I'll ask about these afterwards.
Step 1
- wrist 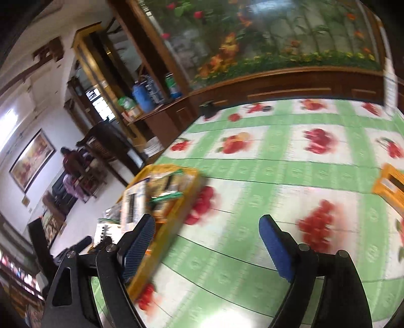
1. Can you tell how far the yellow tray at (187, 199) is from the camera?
26.6 centimeters.
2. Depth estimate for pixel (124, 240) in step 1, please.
8.0 centimeters.
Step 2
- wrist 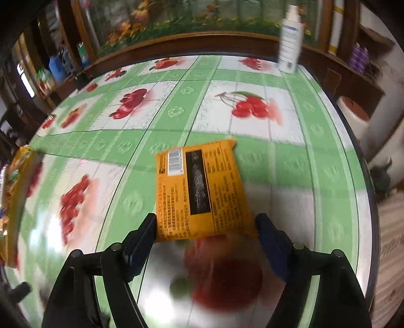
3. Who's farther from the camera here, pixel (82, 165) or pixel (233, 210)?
Pixel (82, 165).
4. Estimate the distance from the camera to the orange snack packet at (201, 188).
13.1 centimeters.
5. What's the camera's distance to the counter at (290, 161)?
14.6 centimeters.
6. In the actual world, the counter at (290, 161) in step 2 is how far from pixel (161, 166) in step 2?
13.2 centimeters.
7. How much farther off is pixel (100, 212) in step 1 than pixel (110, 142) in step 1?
112.1 centimeters.
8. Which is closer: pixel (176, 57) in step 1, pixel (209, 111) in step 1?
Pixel (209, 111) in step 1.
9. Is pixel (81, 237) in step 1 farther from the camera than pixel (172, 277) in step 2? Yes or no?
Yes.
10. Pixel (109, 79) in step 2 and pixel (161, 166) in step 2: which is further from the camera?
Pixel (109, 79) in step 2.
